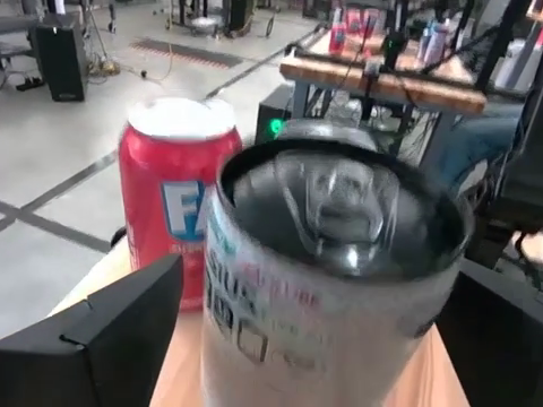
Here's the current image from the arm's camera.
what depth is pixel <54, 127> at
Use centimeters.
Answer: 246.8 centimeters.
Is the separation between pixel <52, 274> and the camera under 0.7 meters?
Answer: No.
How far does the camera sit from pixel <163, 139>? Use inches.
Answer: 6.5 inches.
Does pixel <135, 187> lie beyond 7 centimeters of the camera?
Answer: Yes.
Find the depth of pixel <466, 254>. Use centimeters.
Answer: 49.9 centimeters.
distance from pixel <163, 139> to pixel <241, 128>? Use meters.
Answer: 2.686 meters.
